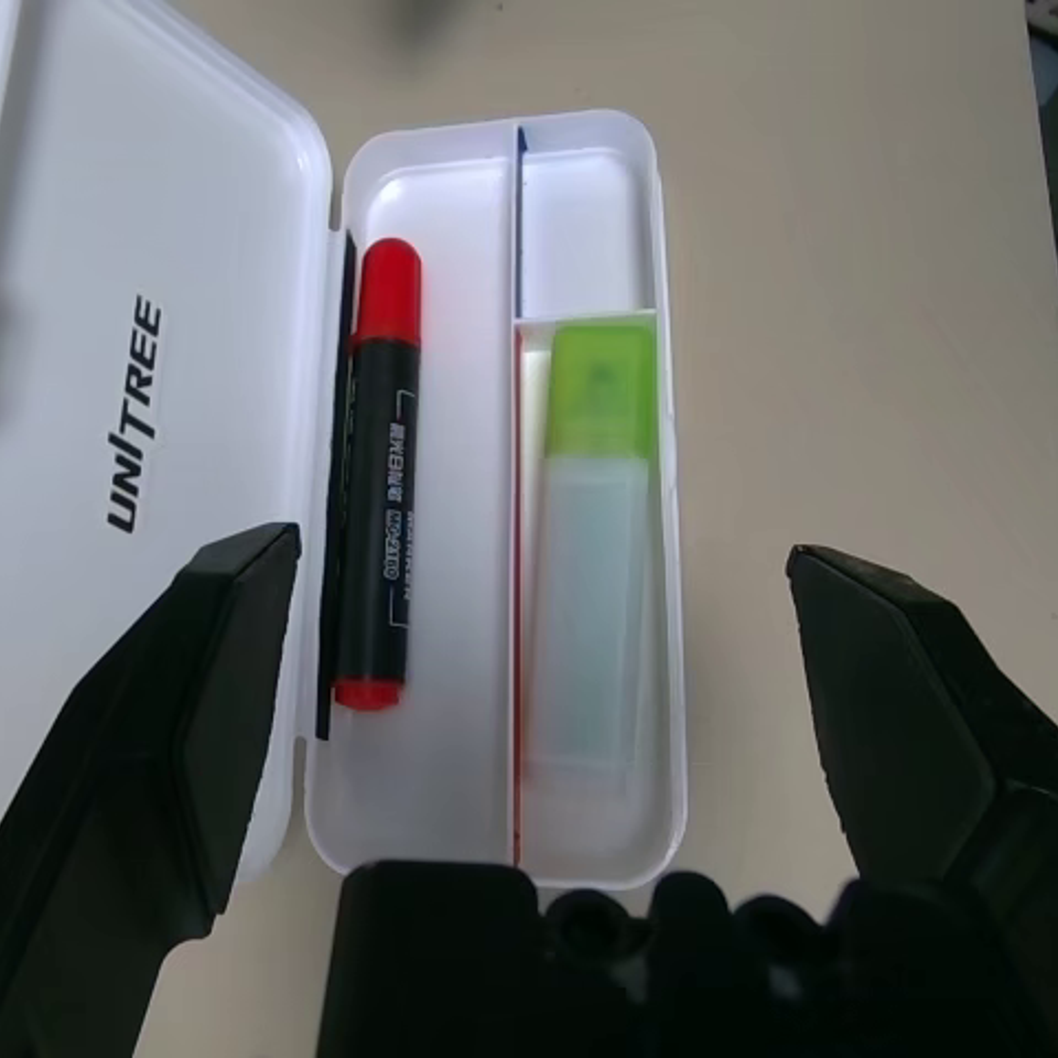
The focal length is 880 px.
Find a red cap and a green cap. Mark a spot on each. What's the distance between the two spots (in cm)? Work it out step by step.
Red cap: pixel (389, 298), depth ≈ 23.1 cm
Green cap: pixel (605, 364), depth ≈ 21.6 cm
Gap in the image plane ≈ 5.9 cm
Depth gap = 23.1 − 21.6 = 1.5 cm
Distance = √(gap in the image plane² + depth gap²) = √(5.9² + 1.5²) = 6.1 cm
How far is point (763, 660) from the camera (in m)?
0.203
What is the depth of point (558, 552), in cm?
21.2
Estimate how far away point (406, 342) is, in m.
0.228
